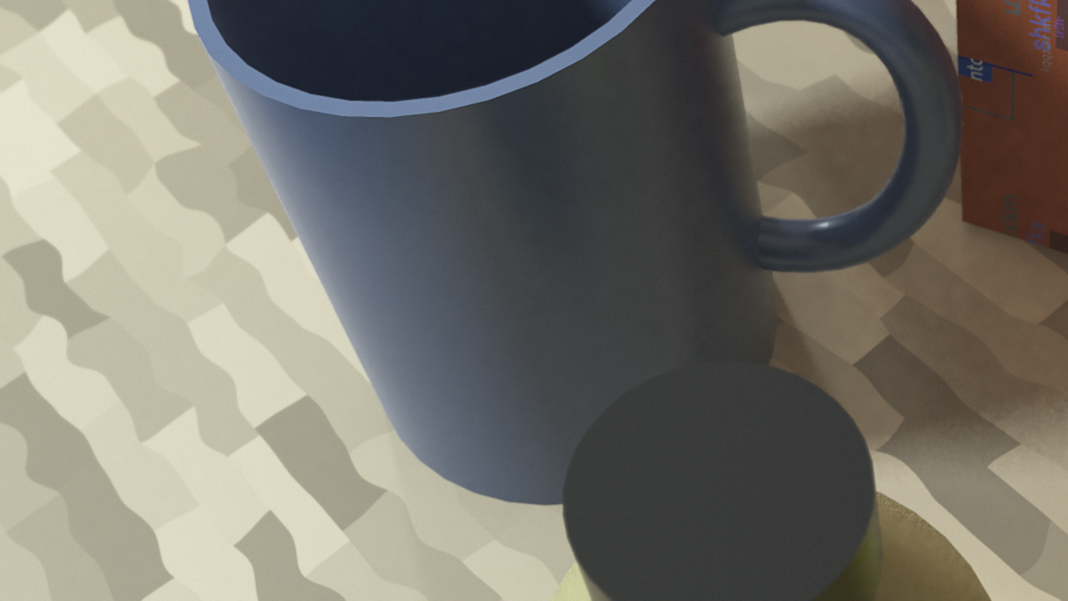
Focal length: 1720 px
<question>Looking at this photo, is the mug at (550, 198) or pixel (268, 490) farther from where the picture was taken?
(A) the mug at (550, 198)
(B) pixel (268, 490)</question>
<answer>(B) pixel (268, 490)</answer>
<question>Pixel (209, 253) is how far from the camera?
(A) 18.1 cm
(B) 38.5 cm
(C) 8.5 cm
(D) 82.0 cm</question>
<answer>(B) 38.5 cm</answer>
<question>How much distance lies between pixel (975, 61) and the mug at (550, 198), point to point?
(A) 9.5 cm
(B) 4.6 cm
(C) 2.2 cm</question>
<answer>(A) 9.5 cm</answer>
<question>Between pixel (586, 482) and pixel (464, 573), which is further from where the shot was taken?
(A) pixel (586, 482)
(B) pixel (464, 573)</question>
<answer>(B) pixel (464, 573)</answer>
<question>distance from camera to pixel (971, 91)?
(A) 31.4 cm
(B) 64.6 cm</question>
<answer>(A) 31.4 cm</answer>
